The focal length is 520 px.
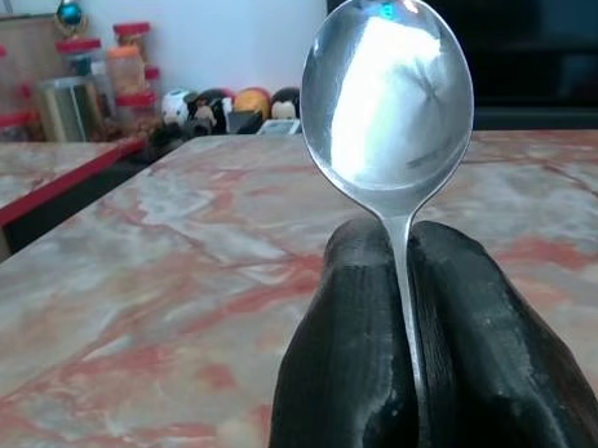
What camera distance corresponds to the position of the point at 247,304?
1.211 ft

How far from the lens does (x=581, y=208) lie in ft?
1.48

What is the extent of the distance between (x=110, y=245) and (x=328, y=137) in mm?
403

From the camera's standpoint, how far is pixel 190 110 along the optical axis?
1404 millimetres

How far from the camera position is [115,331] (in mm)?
358

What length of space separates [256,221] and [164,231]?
3.38 inches

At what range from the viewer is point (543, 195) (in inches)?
19.18

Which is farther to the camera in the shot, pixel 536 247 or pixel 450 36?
pixel 536 247

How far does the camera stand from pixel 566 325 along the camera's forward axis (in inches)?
12.04

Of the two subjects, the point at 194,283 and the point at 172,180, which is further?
the point at 172,180

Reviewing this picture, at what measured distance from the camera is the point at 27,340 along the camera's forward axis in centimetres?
36.0

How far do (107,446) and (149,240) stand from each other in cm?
24.0

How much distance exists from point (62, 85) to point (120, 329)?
1.09 metres

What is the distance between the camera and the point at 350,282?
7.2 centimetres

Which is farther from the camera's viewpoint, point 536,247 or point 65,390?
point 536,247

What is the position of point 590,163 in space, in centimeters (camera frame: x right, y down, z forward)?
(33.1, -6.9, 55.6)

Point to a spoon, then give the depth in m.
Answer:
(389,93), 0.115 m

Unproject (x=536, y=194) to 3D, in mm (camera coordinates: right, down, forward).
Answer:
(235, -29, 492)
